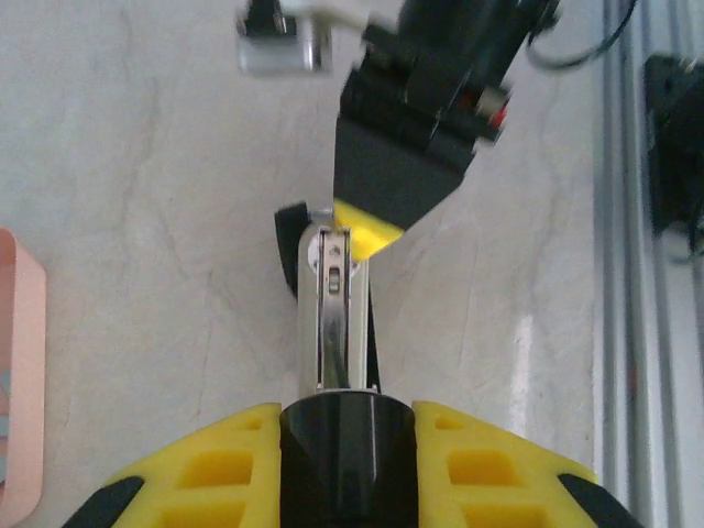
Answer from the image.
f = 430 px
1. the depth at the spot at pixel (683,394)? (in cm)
approx. 29.6 cm
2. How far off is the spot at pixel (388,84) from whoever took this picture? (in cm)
approx. 17.4 cm
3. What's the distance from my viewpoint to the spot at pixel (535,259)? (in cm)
approx. 33.1 cm
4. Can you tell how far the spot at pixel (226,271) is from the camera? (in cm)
approx. 31.3 cm
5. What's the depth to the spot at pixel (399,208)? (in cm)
approx. 19.0 cm
